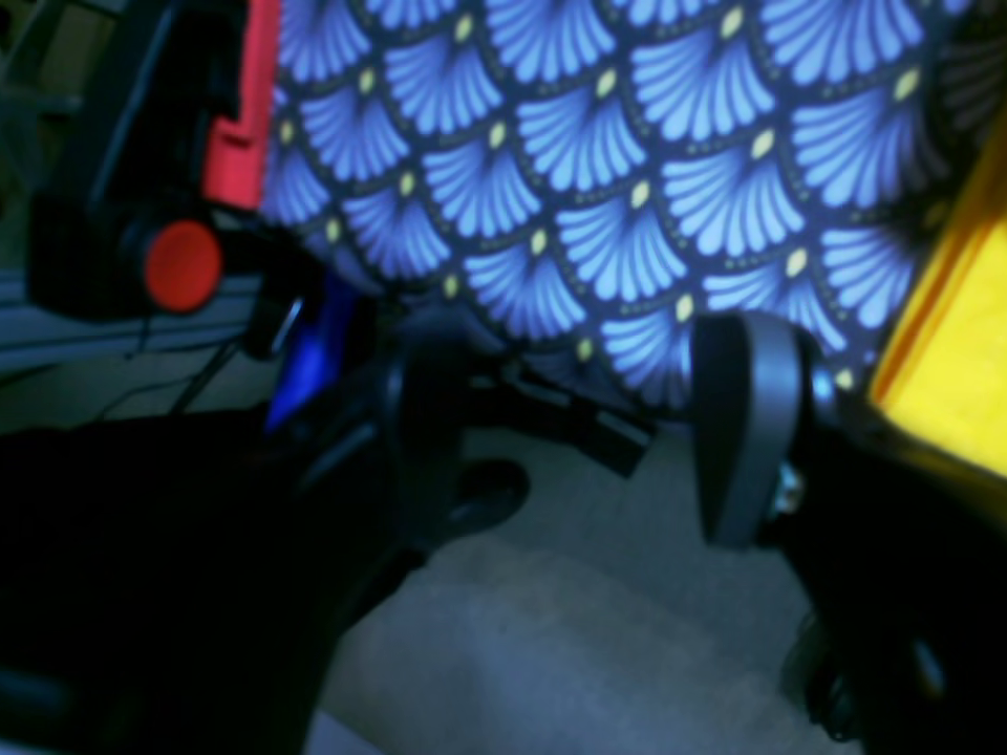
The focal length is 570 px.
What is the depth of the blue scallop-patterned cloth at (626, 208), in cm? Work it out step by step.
Real size ≈ 16.9 cm
Edges: (264, 208), (948, 208)
Size in the image = 948 − 264 = 684 px
Depth = focal length × real size ÷ size in the image = 570 × 16.9 ÷ 684 = 14.1 cm
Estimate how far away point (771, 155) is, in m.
0.12
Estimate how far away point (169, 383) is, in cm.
119.1
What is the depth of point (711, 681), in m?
1.01
